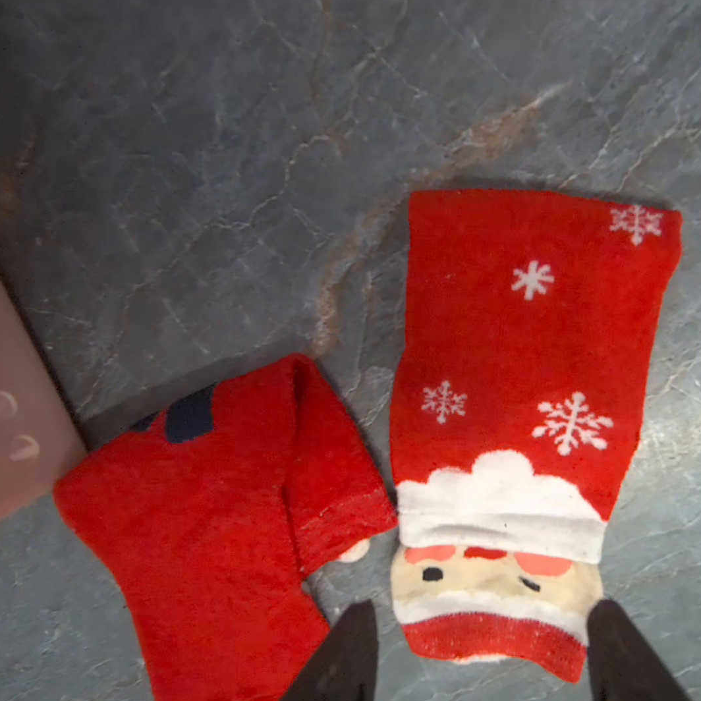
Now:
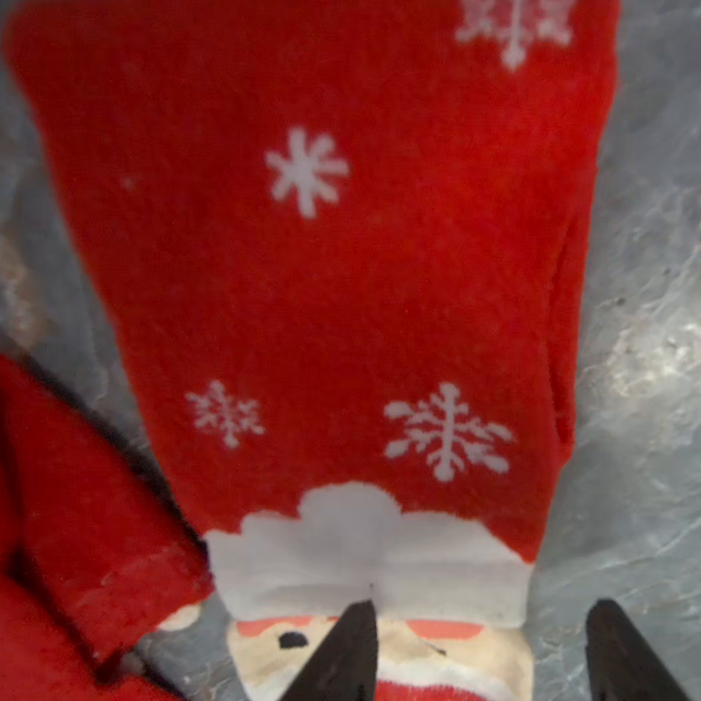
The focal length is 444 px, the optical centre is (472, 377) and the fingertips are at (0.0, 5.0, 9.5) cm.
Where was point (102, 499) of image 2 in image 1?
[339, 455]
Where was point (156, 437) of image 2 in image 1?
[395, 414]
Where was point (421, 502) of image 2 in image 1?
[546, 469]
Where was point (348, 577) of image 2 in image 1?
[487, 521]
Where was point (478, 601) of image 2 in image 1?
[570, 543]
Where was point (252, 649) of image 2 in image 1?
[406, 576]
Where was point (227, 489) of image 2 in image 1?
[428, 451]
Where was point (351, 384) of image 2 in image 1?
[523, 389]
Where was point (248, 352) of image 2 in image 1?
[471, 366]
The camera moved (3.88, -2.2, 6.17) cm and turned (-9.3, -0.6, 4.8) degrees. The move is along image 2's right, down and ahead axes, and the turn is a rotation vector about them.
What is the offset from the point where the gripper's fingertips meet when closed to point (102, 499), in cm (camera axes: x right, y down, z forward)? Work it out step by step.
Match in image 1: (339, 455)
Lens distortion: small
Without the rotation = (339, 455) rotated by (9.3, 0.6, -4.8) degrees = (350, 392)
Shift in x = 350 − 102 = 248 px
Pixels from centre = 350 − 472 = -122 px
Depth = (focal length × move right − pixels from centre × move ahead) / shift = (444 × 3.88 − (-122) × 6.17) / 248 = (1722.72 − (-752.74)) / 248 = 2475.46 / 248 = 10.0 cm
Right of the camera = (x − centre x) × depth / focal length = (102 − 472) × 10.0 / 444 = -8.3 cm
Down from the camera = (y − centre y) × depth / focal length = (499 − 377) × 10.0 / 444 = 2.7 cm
Offset = (right, down, depth) − fingertips = (-8.3, 2.7, 10.0) − (0.0, 5.0, 9.5) = (-8.3, -2.3, 0.5) cm
Between the fingers? no
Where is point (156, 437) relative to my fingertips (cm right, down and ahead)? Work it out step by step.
Match in image 1: (395, 414)
Lens distortion: small
Without the rotation = (395, 414) rotated by (9.3, 0.6, -4.8) degrees = (400, 348)
Shift in x = 400 − 156 = 244 px
Pixels from centre = 400 − 472 = -72 px
Depth = (focal length × move right − pixels from centre × move ahead) / shift = (444 × 3.88 − (-72) × 6.17) / 244 = (1722.72 − (-444.24)) / 244 = 2166.96 / 244 = 8.9 cm
Right of the camera = (x − centre x) × depth / focal length = (156 − 472) × 8.9 / 444 = -6.3 cm
Down from the camera = (y − centre y) × depth / focal length = (437 − 377) × 8.9 / 444 = 1.2 cm
Offset = (right, down, depth) − fingertips = (-6.3, 1.2, 8.9) − (0.0, 5.0, 9.5) = (-6.3, -3.8, -0.6) cm
Between the fingers? no
